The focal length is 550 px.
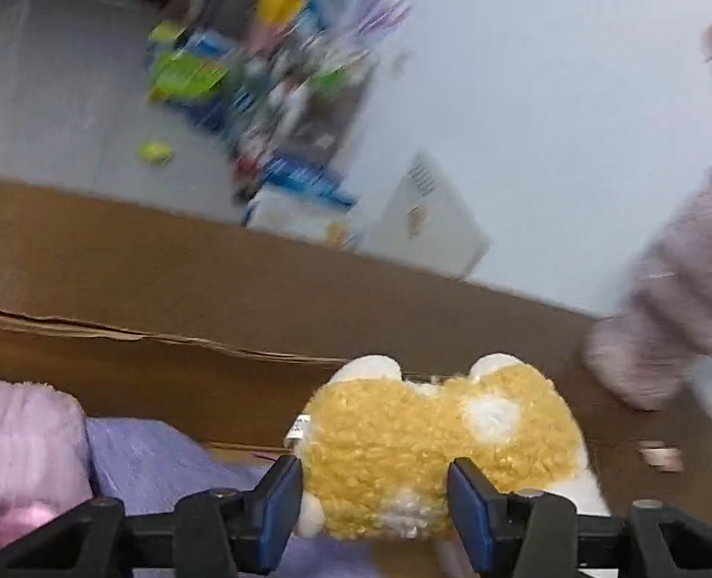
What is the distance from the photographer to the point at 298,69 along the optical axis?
1.80 m

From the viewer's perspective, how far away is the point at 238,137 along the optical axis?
217.1cm

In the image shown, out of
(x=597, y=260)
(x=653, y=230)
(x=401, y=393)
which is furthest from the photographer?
(x=597, y=260)

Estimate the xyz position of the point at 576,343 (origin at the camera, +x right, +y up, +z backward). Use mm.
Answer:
(232, -55, -543)

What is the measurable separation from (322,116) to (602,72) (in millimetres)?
1156

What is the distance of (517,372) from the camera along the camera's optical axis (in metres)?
0.18

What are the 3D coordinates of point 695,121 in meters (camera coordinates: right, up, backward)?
(0.530, 0.278, -0.716)

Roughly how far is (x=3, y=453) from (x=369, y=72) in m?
1.83

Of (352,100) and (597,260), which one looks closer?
(597,260)

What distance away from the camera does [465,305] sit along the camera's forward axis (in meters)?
0.49

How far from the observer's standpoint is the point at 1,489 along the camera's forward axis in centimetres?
15.1

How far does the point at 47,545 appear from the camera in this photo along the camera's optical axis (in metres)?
0.08

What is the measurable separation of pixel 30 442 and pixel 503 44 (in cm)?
129.8

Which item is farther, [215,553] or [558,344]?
[558,344]

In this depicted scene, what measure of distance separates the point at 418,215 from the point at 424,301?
0.91 metres

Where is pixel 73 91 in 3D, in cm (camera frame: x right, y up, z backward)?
(-129.1, 92.3, -215.2)

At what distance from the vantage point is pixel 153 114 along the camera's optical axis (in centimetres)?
227.6

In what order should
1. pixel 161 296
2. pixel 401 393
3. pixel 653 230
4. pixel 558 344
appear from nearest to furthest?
1. pixel 401 393
2. pixel 161 296
3. pixel 558 344
4. pixel 653 230

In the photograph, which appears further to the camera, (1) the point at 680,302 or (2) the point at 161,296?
(1) the point at 680,302

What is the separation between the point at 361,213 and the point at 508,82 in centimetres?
64.7

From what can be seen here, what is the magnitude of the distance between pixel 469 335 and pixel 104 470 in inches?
13.26

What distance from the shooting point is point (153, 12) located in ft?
11.98

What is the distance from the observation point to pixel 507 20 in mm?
1195
